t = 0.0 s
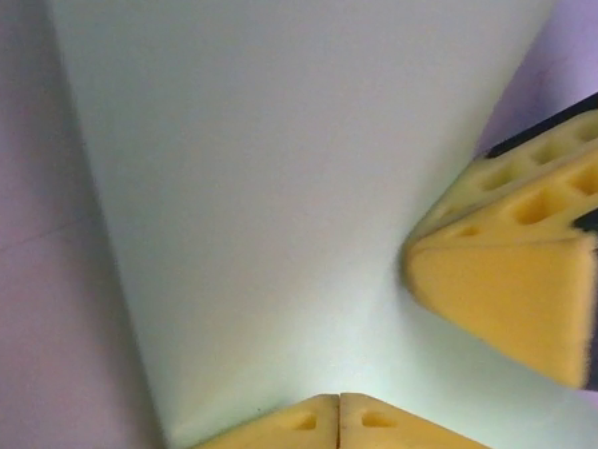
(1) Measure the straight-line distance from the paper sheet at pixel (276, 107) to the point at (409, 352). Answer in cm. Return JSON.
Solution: {"value_cm": 7.1}
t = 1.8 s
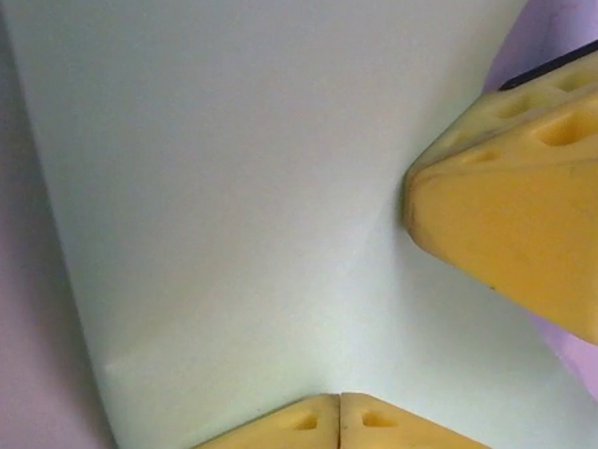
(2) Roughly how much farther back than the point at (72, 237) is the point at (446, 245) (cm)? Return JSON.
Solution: {"value_cm": 3.9}
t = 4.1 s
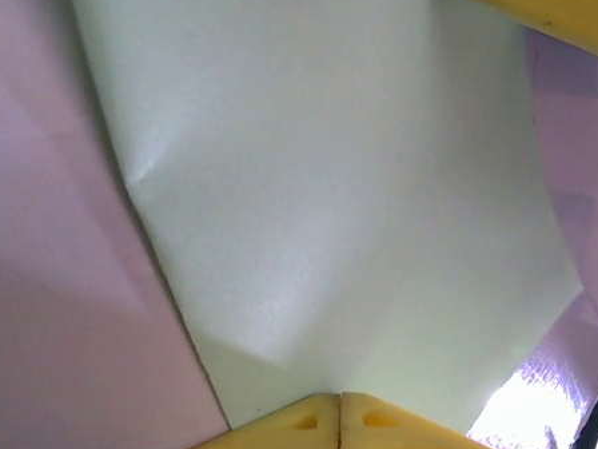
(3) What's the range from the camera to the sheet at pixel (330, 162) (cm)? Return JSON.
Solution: {"value_cm": 8.0}
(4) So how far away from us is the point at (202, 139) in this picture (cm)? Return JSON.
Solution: {"value_cm": 6.3}
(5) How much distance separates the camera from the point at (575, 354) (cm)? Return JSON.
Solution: {"value_cm": 22.9}
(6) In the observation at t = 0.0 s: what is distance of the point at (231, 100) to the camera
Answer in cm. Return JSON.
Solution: {"value_cm": 8.2}
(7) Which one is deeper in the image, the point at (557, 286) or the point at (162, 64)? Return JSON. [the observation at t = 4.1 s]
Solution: {"value": "point at (557, 286)"}
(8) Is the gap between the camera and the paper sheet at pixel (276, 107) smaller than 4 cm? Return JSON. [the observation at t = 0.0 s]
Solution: {"value": false}
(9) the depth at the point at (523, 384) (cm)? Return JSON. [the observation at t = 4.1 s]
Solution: {"value_cm": 17.6}
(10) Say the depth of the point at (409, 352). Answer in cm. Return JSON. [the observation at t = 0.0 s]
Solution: {"value_cm": 12.7}
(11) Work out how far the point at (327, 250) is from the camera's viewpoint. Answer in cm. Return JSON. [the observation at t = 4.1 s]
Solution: {"value_cm": 8.4}
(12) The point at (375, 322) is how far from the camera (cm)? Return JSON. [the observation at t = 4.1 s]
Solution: {"value_cm": 10.0}
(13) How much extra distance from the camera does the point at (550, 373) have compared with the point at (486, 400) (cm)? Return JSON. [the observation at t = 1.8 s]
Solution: {"value_cm": 5.1}
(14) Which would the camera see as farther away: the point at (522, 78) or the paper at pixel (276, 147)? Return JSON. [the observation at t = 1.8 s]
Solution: {"value": "point at (522, 78)"}
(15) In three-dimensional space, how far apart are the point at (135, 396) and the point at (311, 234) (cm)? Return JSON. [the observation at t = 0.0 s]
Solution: {"value_cm": 4.0}
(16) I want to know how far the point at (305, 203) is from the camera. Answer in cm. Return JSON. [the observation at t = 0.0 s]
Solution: {"value_cm": 9.5}
